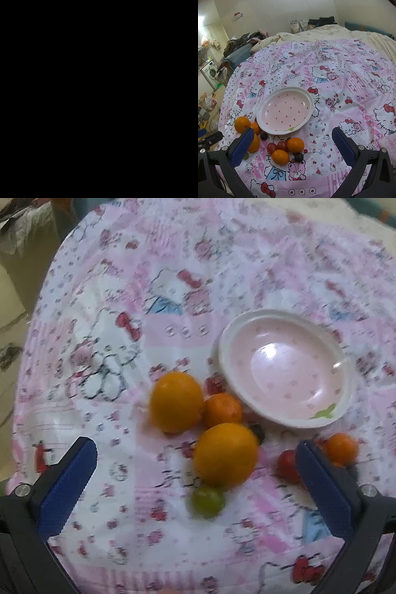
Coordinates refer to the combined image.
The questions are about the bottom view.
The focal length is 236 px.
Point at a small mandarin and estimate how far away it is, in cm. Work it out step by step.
Pixel: (223, 410)
Endpoints: (204, 411), (241, 406)
Size in the image = √((241 - 204)² + (411 - 406)²) = 37 px
True size ≈ 4.0 cm
Depth = focal length · true size / size in the image = 236 · 4.0 / 37 = 25.5 cm
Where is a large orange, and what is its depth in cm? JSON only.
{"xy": [227, 455], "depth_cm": 19.3}
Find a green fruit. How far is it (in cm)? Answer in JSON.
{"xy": [207, 502], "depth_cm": 18.8}
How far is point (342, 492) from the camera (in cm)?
6.2
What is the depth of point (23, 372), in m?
0.285
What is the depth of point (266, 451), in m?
0.243
